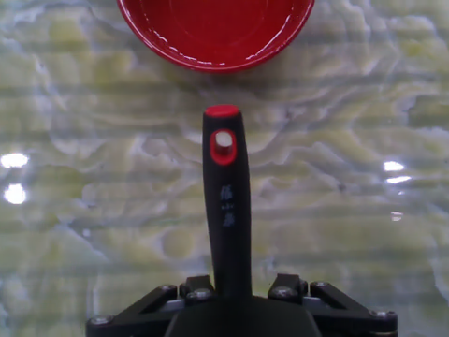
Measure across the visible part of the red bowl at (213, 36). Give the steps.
Actual span: about 12.3 cm
Edge pixels: (137, 36), (295, 36)
Span in the image = 295 - 137 = 158 px
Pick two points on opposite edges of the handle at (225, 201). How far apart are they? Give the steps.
Actual span: about 2.4 cm
Edge pixels: (206, 202), (250, 200)
Span in the image = sqrt((250 - 206)^2 + (202 - 200)^2) = 44 px
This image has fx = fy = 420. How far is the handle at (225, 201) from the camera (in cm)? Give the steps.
Depth = focal length * actual span / span in the image = 420 * 2.4 / 44 = 22.9 cm
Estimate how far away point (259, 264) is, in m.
0.376
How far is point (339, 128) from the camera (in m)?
0.386
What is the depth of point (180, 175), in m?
0.379
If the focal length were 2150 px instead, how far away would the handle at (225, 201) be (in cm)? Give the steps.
Depth = focal length * actual span / span in the image = 2150 * 2.4 / 44 = 117.3 cm
